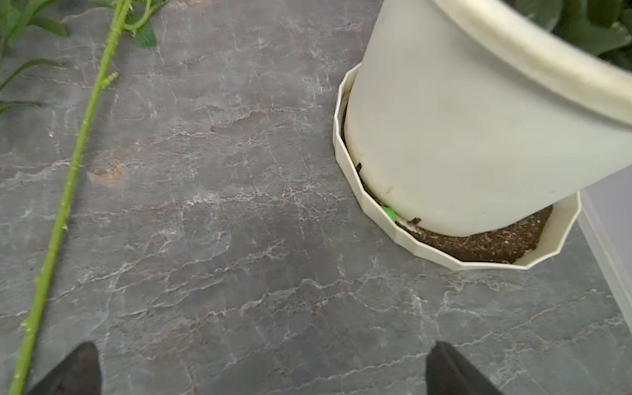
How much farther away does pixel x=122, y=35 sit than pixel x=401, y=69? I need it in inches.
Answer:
Approx. 3.2 inches
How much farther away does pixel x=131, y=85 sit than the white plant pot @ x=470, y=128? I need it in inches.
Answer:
Approx. 2.9 inches
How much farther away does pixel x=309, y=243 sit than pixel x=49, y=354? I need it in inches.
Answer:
Approx. 2.3 inches
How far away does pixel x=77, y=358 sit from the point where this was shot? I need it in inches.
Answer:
Approx. 3.2 inches
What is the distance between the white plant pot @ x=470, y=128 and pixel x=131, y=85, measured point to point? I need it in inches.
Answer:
Approx. 8.3 inches
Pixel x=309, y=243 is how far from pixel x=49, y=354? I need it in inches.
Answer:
Approx. 5.6 inches
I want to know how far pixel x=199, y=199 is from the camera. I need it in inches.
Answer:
Approx. 8.7 inches
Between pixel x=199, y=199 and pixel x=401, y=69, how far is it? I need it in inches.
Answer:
Approx. 5.1 inches
